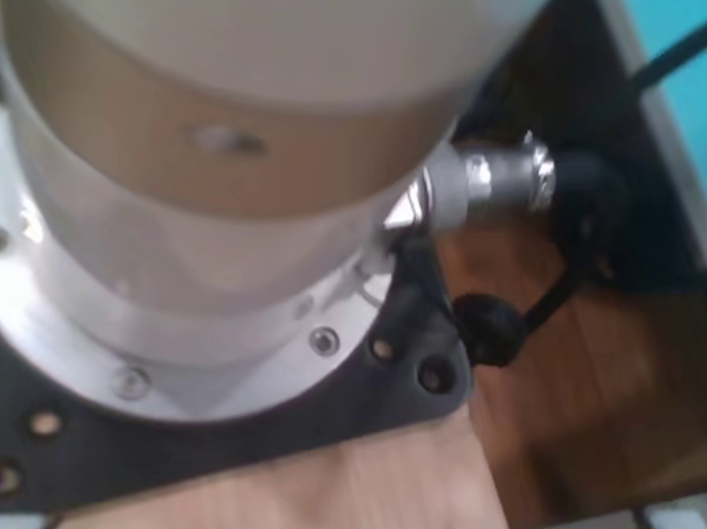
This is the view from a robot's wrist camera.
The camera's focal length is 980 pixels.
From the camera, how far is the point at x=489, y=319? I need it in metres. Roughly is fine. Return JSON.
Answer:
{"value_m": 0.30}
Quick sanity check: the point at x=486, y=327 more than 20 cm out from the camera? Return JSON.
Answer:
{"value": true}
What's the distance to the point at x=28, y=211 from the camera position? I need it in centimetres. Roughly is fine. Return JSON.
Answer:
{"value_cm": 26}
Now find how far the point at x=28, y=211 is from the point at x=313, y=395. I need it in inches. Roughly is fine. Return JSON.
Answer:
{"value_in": 4}
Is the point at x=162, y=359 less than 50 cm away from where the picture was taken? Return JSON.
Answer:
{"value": true}
